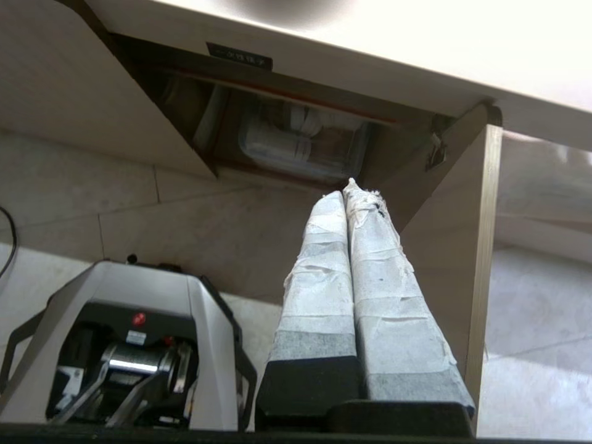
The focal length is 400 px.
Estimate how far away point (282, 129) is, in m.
0.973
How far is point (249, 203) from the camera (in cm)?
124.8
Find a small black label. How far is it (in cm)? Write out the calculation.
Location: (227, 53)
Opposite edges: (208, 48), (272, 64)
Apparent size = √((272 − 208)² + (64 − 48)²) = 66 px
Actual size ≈ 6.7 cm
Depth = focal length × actual size / apparent size = 400 × 6.7 / 66 = 40.6 cm
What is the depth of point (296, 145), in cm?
98.3
